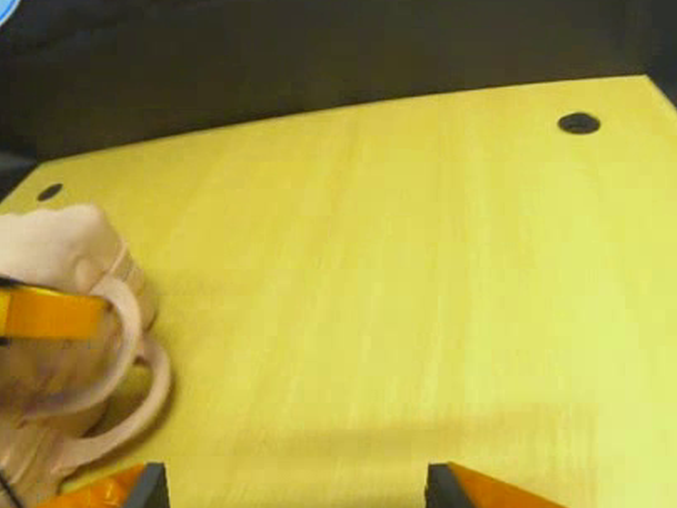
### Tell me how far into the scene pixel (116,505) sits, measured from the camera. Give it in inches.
about 4.5 inches

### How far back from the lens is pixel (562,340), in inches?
about 15.2 inches

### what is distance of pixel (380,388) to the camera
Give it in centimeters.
about 39.9 centimeters

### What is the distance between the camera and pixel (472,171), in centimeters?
about 59.0 centimeters

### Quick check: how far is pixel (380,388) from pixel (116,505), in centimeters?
about 30.2 centimeters

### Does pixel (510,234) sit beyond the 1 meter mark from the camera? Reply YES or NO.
NO

